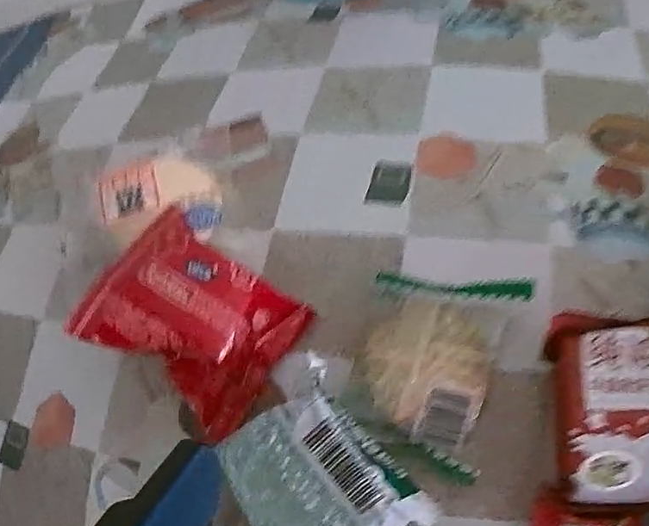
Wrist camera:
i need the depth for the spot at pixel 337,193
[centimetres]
Approximately 26.4 centimeters.
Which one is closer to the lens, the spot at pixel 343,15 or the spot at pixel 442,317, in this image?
The spot at pixel 442,317.
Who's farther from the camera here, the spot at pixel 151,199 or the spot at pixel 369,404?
The spot at pixel 151,199.
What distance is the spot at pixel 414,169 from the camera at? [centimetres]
Approximately 26.1 centimeters.
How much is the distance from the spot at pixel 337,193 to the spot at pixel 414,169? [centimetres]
Approximately 4.0 centimeters.
